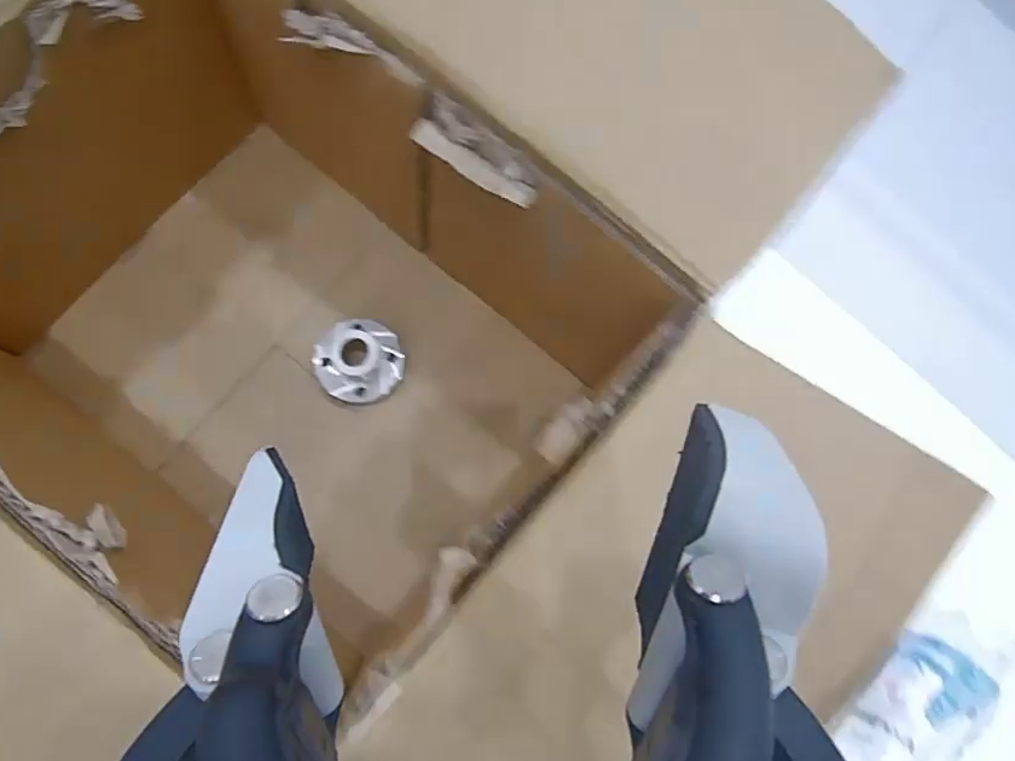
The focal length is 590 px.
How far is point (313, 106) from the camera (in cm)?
32.1
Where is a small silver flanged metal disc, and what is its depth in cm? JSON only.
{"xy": [357, 362], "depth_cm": 37.3}
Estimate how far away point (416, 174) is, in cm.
30.7
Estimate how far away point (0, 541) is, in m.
0.19
